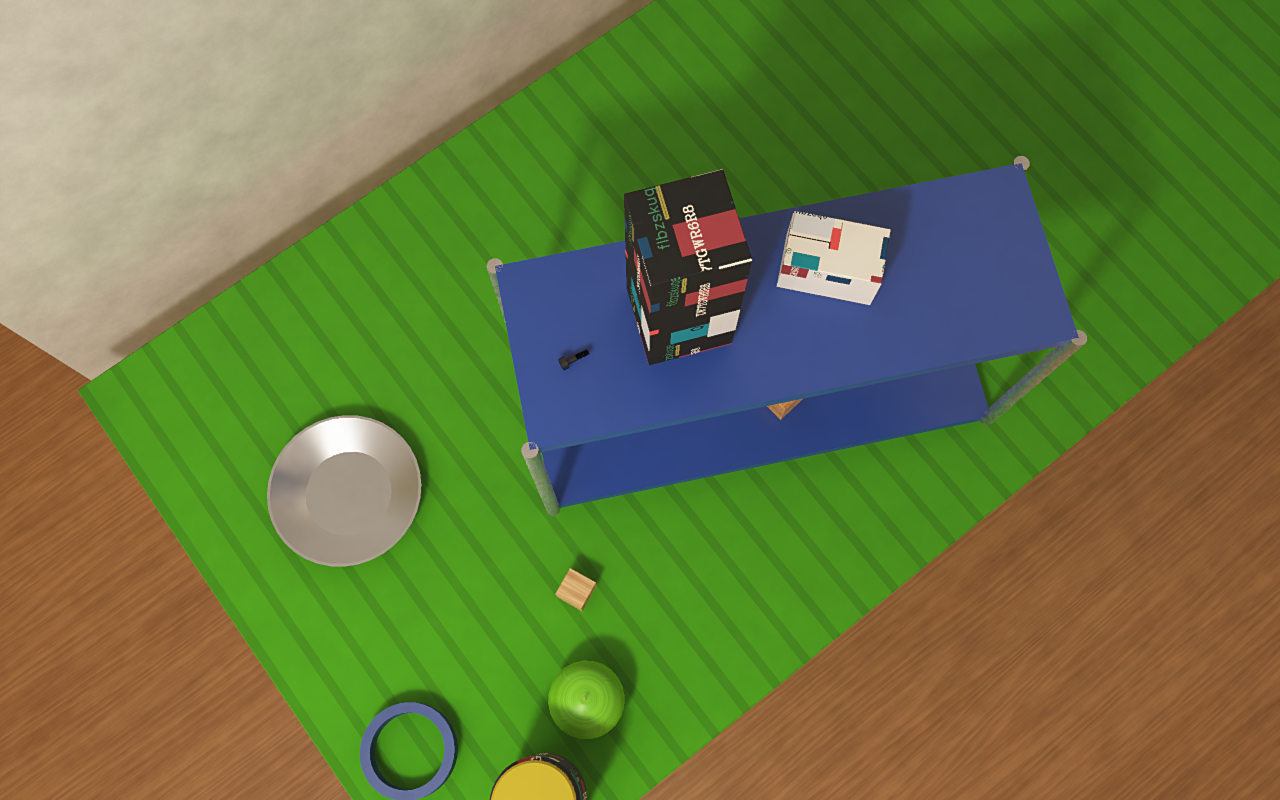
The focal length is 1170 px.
Give me the range from the camera to the block at (576, 589). [m] A rough figure will do. Tell me briefly.
Depth: 1.23 m.
Report the depth value at the box at (685, 265). [m] A rough figure will do. Tell me briefly.
Maybe 0.84 m.
Need the farther of the point at (946, 295) and the point at (991, 533) from the camera. Tell me briefly.
The point at (991, 533) is further.
How far off is the box at (685, 265) from the point at (946, 295)? [m] A rough figure will do. Tell me briefly.
It's about 0.31 m.
How far apart are the bolt at (572, 359) and the block at (576, 589) in real space, point to point? [m] A rough figure will do. Tell me briefly.
About 0.31 m apart.
From the point at (664, 397), how far is the point at (859, 355)? [m] A rough figure will do. Tell me briefly.
Looks like 0.18 m.
